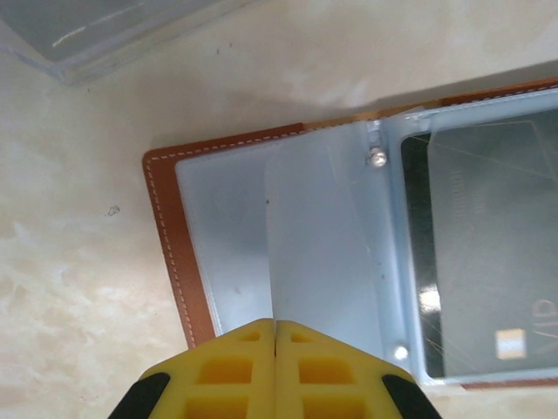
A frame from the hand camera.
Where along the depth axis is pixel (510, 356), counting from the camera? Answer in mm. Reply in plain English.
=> Pixel (510, 356) lies at roughly 121 mm from the camera.
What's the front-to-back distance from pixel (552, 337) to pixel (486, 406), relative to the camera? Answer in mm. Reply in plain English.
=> From the camera, pixel (486, 406) is more distant than pixel (552, 337) by 33 mm.
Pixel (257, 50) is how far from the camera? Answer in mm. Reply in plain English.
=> The distance between the camera and pixel (257, 50) comes out to 111 mm.
